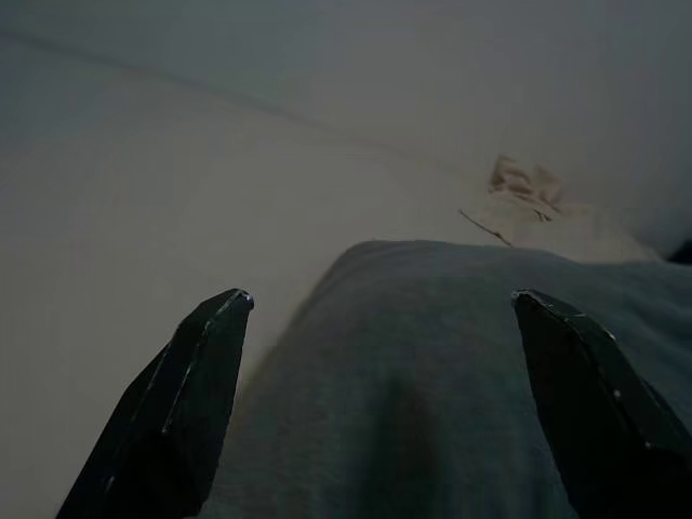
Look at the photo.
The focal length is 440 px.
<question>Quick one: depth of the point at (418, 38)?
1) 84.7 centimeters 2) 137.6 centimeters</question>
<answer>1) 84.7 centimeters</answer>
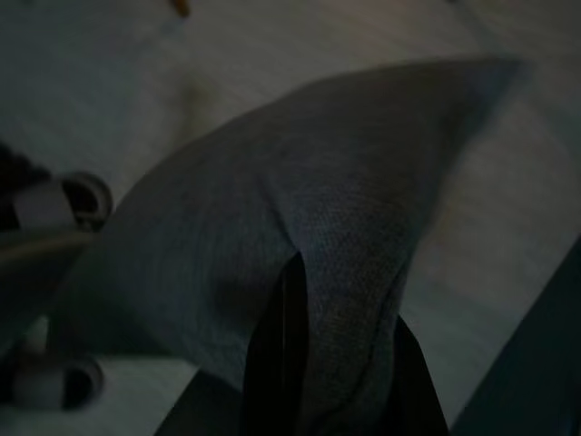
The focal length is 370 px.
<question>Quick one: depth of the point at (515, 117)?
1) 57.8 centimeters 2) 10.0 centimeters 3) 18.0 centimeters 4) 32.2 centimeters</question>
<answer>1) 57.8 centimeters</answer>
